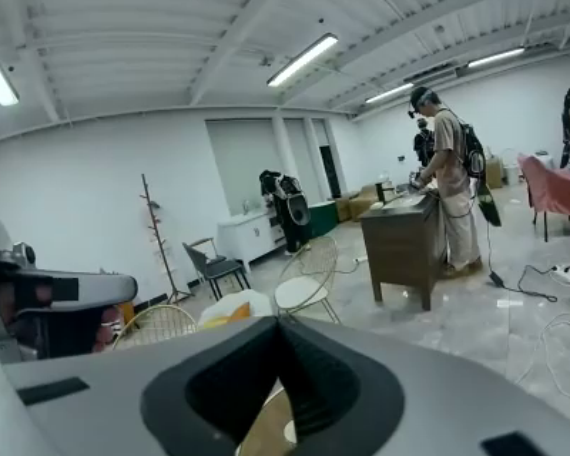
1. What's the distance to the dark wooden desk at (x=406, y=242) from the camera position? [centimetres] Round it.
138 centimetres.
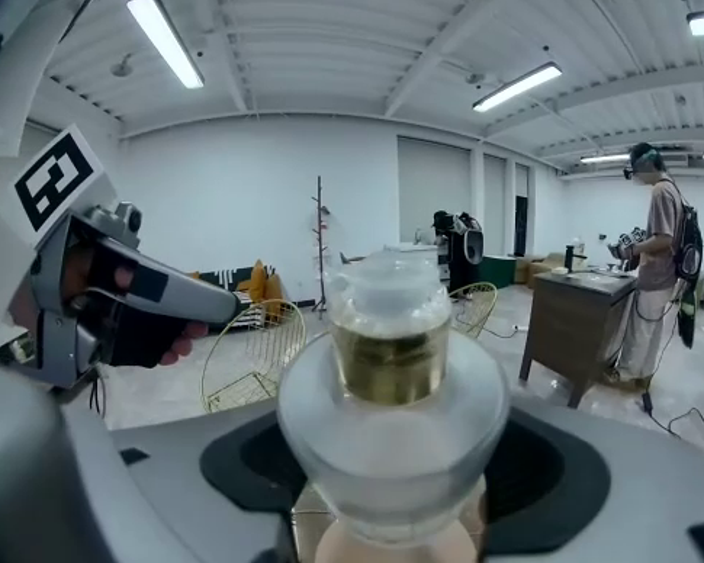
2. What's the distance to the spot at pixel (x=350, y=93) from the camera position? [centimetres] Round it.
247 centimetres.
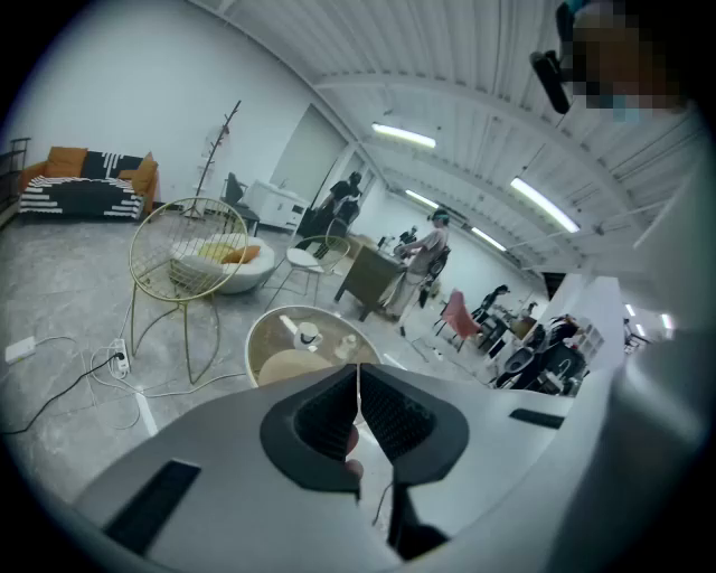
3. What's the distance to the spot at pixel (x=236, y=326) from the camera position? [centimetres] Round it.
100 centimetres.
